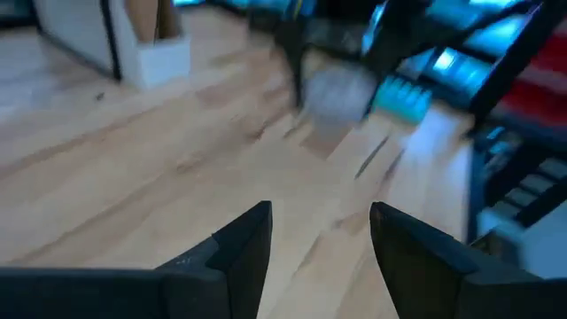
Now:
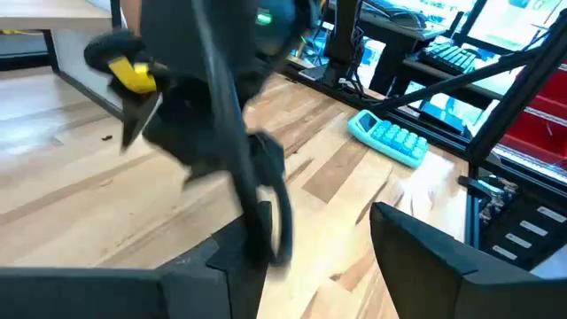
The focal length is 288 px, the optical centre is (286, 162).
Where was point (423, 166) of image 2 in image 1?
[425, 122]
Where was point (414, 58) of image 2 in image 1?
hidden
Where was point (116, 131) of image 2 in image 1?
[108, 90]
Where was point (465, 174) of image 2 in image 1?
[470, 128]
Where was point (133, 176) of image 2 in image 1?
[127, 133]
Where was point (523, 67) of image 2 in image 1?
[533, 12]
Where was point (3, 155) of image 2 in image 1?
out of view
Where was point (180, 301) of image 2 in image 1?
on the gripper
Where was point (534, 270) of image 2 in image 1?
[534, 225]
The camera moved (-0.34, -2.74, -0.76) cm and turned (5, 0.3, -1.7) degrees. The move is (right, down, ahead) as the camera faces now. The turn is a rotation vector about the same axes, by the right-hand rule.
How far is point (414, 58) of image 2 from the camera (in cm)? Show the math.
Match in image 1: hidden, so can't triangulate
Depth by eye ≈ 106.2 cm
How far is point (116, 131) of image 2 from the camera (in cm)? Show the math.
Match in image 1: (108, 90)
Lens distortion: small
Without the rotation = (108, 90) rotated by (-5, -0.3, 1.7) degrees = (111, 111)
Parallax in y = 111 - 131 = -20 px
Pixels from centre = 111 - 162 = -51 px
Depth = (focal length × move down - pixels from centre × move ahead) / parallax = (288 × (-2.74) - (-51) × (-0.76)) / (-20) = (-789.12 - 38.76) / (-20) = -827.88 / (-20) = 41.4 cm
